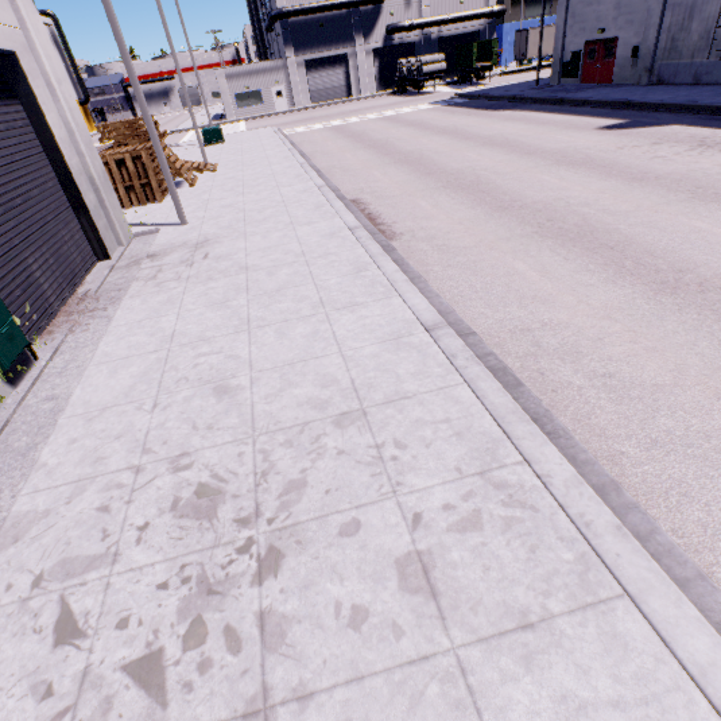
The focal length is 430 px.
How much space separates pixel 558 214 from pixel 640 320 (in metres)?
4.74

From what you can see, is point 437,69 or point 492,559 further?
point 437,69

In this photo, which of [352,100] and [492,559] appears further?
[352,100]

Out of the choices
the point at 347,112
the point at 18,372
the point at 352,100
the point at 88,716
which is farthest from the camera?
the point at 352,100

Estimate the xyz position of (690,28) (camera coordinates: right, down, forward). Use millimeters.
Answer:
(16186, -16329, 21301)

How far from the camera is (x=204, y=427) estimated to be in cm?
498

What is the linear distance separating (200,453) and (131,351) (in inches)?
119

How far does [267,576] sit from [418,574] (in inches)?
46.5

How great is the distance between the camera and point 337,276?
8.02m

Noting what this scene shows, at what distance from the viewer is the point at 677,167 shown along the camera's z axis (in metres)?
11.7

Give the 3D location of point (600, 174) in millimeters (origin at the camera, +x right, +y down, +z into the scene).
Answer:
(6654, -5199, 12093)

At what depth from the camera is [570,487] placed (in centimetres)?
375

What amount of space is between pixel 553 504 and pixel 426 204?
32.8ft

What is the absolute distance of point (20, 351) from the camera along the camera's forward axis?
636 centimetres

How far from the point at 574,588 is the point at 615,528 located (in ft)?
2.02

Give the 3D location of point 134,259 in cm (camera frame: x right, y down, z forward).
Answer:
(-592, -265, 1098)

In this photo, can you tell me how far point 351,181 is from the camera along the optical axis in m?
15.5

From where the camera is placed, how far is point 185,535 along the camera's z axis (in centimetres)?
383

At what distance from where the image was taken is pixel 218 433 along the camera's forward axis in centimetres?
487

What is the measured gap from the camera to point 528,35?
4558 cm

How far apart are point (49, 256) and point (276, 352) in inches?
244

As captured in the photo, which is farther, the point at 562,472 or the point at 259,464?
the point at 259,464

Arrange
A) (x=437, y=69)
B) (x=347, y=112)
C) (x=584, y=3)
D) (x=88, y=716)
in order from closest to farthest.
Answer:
(x=88, y=716)
(x=584, y=3)
(x=347, y=112)
(x=437, y=69)
